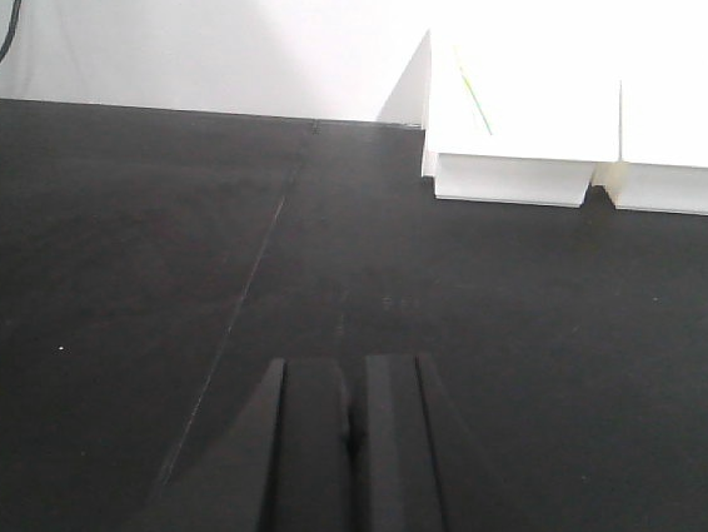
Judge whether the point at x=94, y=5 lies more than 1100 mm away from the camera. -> no
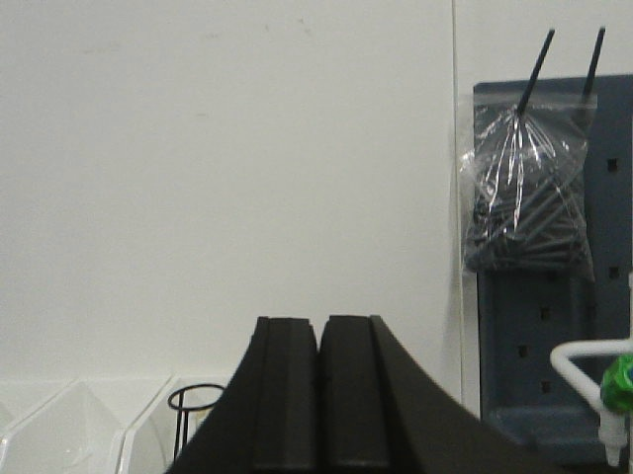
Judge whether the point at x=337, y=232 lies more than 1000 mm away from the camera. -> no
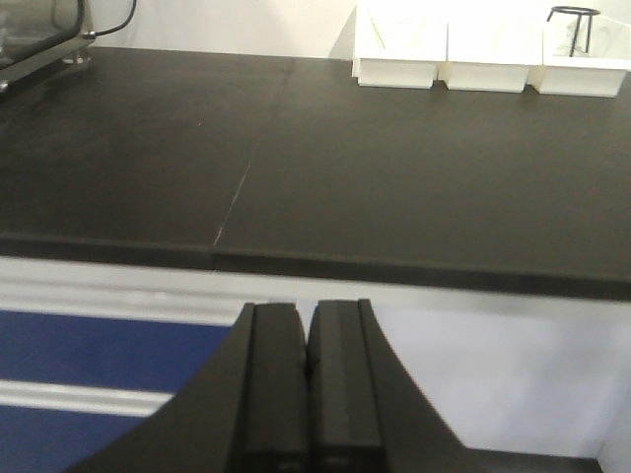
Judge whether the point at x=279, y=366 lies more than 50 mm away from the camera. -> yes
